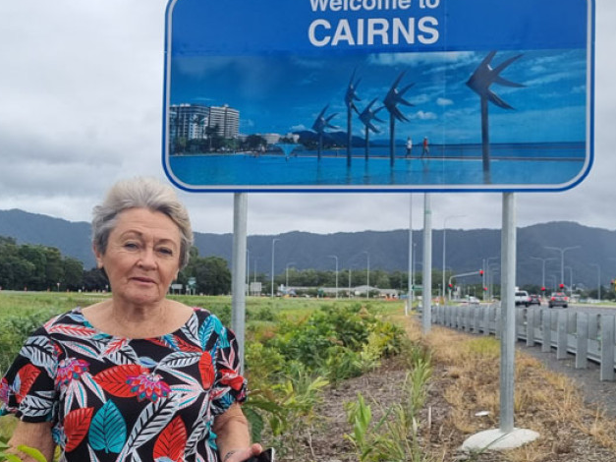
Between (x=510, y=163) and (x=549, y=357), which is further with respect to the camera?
(x=549, y=357)

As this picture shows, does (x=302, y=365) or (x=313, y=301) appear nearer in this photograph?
(x=302, y=365)

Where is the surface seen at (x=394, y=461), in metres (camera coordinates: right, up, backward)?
(0.50, -1.34, -4.35)

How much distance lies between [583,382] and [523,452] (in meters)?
4.82

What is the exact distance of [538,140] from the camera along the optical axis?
17.2 feet

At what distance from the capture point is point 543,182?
526 cm

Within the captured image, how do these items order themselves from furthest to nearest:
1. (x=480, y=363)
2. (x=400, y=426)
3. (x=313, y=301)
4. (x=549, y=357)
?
(x=313, y=301) > (x=549, y=357) > (x=480, y=363) > (x=400, y=426)

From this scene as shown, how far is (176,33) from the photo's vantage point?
16.5 ft

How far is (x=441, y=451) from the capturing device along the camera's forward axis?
515 centimetres

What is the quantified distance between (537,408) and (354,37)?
147 inches

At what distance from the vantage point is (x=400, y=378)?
9442mm

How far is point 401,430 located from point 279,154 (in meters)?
2.01

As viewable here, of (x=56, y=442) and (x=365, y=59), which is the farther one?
(x=365, y=59)

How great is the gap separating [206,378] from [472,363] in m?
8.53

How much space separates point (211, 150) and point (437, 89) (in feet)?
5.27

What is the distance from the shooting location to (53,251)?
25.5m

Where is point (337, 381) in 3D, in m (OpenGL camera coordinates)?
(0.40, -2.03, -10.07)

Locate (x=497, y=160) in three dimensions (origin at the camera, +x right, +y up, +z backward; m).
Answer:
(1.32, 0.49, -5.28)

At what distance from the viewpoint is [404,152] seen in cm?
528

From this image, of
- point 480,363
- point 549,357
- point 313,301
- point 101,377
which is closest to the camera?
point 101,377

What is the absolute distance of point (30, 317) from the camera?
1095 centimetres

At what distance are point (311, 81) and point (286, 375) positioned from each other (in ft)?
17.1

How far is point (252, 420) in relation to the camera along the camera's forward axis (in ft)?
12.5
